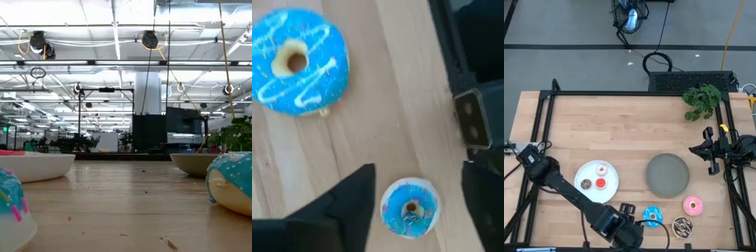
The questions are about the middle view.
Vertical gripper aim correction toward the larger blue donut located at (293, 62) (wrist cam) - Up.
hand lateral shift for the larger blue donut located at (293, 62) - Left: 8.6 cm.
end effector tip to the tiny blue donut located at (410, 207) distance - 7.7 cm.
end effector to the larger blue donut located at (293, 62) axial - 7.7 cm.
